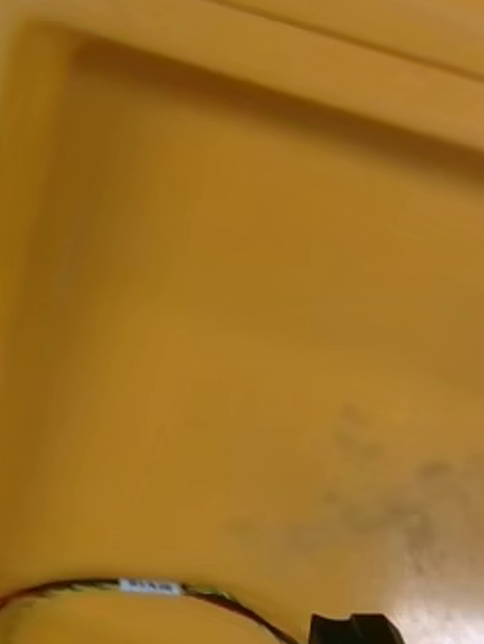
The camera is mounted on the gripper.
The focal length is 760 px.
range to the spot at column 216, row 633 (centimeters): 31.6
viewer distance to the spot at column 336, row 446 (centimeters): 28.7
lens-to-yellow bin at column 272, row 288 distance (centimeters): 26.6
